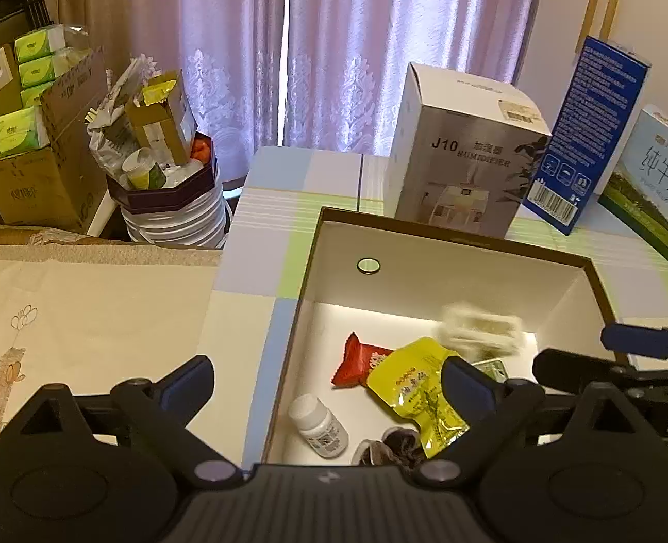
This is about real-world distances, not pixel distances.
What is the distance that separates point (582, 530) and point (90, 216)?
1.069 metres

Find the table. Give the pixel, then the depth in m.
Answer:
(256, 275), 0.385 m

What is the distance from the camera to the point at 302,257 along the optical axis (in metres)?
0.410

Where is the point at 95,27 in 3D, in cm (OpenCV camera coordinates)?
(-88.9, -91.3, 101.1)

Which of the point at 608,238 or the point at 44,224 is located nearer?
the point at 608,238

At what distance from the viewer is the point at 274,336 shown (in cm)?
33.9

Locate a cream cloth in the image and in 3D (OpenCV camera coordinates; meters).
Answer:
(55, 326), at (-0.542, 0.109, 0.601)

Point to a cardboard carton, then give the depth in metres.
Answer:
[24,161], 0.622 metres

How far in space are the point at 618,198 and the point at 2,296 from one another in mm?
1261

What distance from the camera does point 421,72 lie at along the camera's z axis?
33.7cm

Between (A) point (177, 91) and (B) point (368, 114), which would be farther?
(B) point (368, 114)

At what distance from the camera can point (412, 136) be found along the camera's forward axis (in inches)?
13.06

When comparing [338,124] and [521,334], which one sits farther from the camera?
[338,124]

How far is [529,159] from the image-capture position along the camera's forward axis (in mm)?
322

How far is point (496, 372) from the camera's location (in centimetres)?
30.0

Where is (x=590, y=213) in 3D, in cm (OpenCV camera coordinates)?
(43.3, -9.6, 53.9)

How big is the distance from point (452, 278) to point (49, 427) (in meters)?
0.305

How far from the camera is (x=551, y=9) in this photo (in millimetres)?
856

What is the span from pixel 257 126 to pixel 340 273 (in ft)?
4.003

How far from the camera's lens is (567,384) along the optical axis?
0.147m

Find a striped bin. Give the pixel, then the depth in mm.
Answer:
[173, 208], 863 mm
